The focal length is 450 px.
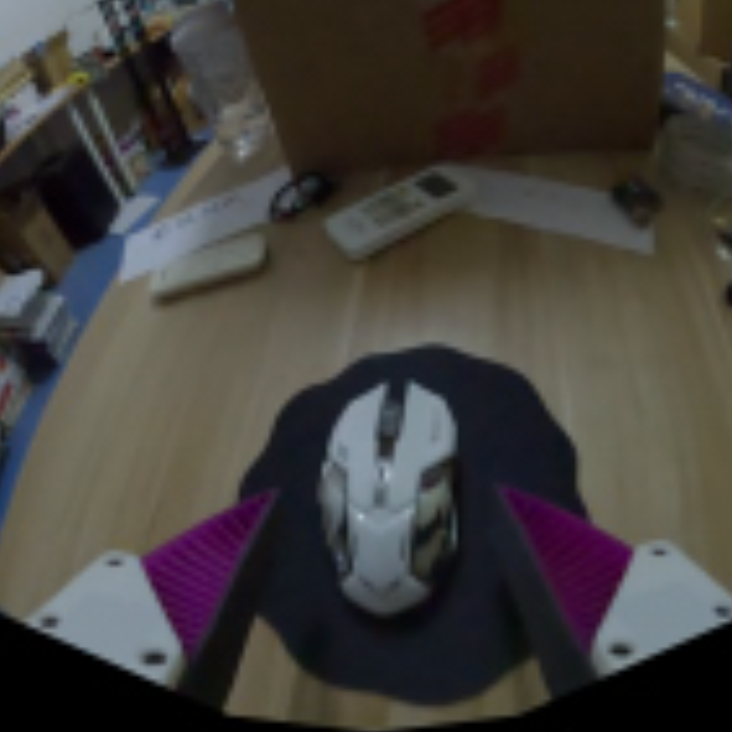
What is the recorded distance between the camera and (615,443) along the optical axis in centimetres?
23.9

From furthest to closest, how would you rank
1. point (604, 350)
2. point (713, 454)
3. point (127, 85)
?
point (127, 85) > point (604, 350) > point (713, 454)

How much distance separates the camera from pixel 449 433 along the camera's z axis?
9.02 inches

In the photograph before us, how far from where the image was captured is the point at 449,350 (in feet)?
0.982

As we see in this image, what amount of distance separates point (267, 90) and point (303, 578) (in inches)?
16.03

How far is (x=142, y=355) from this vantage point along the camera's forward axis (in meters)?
0.361

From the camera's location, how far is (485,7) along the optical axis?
0.946 feet

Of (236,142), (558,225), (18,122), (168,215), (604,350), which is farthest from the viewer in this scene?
(18,122)

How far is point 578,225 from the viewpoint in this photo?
0.346 metres

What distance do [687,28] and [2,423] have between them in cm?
347.4

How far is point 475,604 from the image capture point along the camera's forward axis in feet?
0.675

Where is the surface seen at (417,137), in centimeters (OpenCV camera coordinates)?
(5.1, -22.6, 40.9)

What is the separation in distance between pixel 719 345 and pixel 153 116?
2.711 m

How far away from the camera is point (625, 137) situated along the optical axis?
1.264 ft

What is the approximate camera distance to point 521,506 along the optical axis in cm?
13.9

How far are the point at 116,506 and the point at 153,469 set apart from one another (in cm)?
4.1

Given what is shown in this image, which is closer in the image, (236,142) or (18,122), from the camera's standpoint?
(236,142)

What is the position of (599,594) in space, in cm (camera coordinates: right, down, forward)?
(5.2, 5.4, 8.4)

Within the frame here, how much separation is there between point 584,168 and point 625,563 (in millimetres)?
418

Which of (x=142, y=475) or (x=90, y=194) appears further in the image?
(x=90, y=194)

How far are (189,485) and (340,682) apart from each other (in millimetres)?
160

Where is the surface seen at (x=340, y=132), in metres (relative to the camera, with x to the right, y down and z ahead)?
(-0.027, -0.230, 0.408)

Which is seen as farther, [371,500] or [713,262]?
[713,262]
